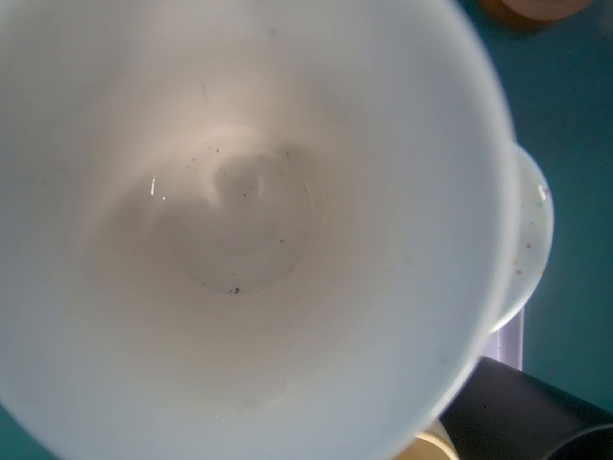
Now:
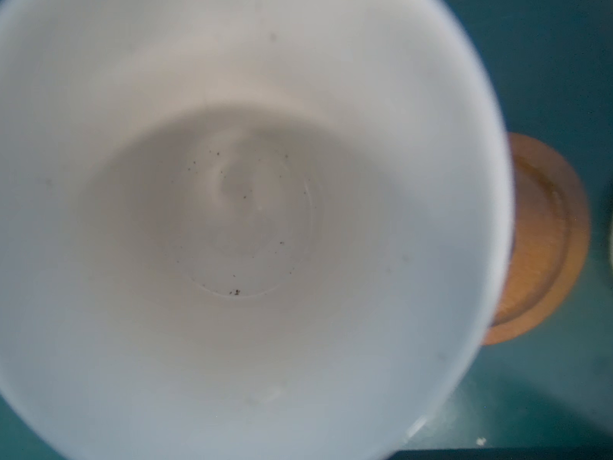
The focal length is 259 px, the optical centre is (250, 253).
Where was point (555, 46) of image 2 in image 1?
out of view
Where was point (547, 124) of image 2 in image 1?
out of view
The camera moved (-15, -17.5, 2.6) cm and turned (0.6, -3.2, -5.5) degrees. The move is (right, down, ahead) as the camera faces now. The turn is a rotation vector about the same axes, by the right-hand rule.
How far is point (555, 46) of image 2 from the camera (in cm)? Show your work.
In image 1: out of view, so can't triangulate
Depth ≈ 13.4 cm
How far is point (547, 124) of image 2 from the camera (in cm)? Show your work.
In image 1: out of view, so can't triangulate
Depth ≈ 14.0 cm
